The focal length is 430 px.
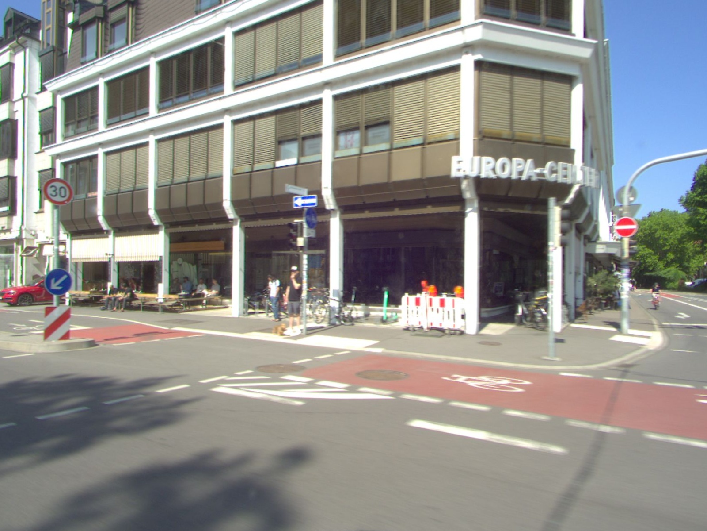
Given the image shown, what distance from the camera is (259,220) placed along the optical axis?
658 inches

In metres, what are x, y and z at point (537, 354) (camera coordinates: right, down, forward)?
(4.08, 1.89, 9.47)

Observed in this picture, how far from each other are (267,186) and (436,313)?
25.0 feet

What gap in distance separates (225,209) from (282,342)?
7578mm

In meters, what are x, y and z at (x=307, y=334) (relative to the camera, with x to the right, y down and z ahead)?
(-1.31, 1.91, 12.59)

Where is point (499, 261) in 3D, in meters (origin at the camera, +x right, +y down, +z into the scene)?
(9.09, -0.24, 26.85)

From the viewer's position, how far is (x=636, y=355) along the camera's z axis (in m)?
9.60

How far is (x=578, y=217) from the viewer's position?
1590 cm

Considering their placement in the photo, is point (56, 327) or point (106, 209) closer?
point (56, 327)

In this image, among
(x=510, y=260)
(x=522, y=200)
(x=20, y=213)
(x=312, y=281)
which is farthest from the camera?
(x=20, y=213)

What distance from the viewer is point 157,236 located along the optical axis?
1998 cm

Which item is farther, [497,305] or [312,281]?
[312,281]

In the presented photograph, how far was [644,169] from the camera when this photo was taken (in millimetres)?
13128

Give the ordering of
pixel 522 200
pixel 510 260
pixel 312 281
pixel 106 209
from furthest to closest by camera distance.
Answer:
pixel 510 260
pixel 106 209
pixel 312 281
pixel 522 200

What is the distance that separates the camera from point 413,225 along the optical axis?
16062 mm

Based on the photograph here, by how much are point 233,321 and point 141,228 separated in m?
8.82

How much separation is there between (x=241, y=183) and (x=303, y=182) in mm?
2875

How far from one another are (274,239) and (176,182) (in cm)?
462

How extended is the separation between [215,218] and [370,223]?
6313 mm

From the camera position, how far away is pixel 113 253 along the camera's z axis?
71.0ft

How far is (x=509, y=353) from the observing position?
9.43 m

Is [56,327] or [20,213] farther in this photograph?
[20,213]

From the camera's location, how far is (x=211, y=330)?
13.3m
